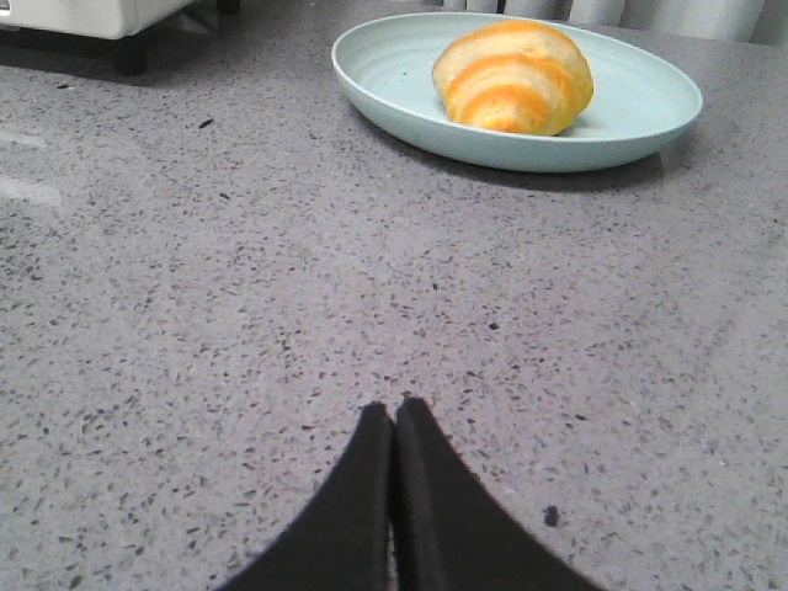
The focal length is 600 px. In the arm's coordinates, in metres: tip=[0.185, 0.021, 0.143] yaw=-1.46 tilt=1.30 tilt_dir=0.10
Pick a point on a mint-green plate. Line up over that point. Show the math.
Mint-green plate: at (395, 92)
Spot straight below the gripper: (394, 555)
Offset right in the picture: about 0.003 m
Offset up in the picture: about 0.280 m
Picture right, in the arm's axes = (cos(yaw), sin(yaw)) = (cos(-1.46), sin(-1.46)) = (0.111, -0.994)
Picture up, in the arm's axes = (-sin(yaw), cos(yaw)) = (0.994, 0.111)
Move = offset right * picture right + offset up * picture up = 0.003 * (0.111, -0.994) + 0.280 * (0.994, 0.111) = (0.279, 0.028) m
Target = tip + move = (0.185, 0.021) + (0.279, 0.028) = (0.464, 0.049) m
Distance to move = sqrt(0.279^2 + 0.028^2) = 0.280 m
Lined up to begin with (within 0.02 m)? 0.280 >= 0.02, so no
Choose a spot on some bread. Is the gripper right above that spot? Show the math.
Bread: at (514, 76)
Spot straight below the gripper: (394, 555)
Offset right in the picture: about 0.058 m
Offset up in the picture: about 0.216 m
Picture right, in the arm's axes = (cos(yaw), sin(yaw)) = (cos(-1.46), sin(-1.46)) = (0.111, -0.994)
Picture up, in the arm's axes = (-sin(yaw), cos(yaw)) = (0.994, 0.111)
Move = offset right * picture right + offset up * picture up = 0.058 * (0.111, -0.994) + 0.216 * (0.994, 0.111) = (0.221, -0.034) m
Target = tip + move = (0.185, 0.021) + (0.221, -0.034) = (0.406, -0.013) m
Distance to move = sqrt(0.221^2 + (-0.034)^2) = 0.224 m
Lined up (within 0.02 m)? 0.224 >= 0.02, so no
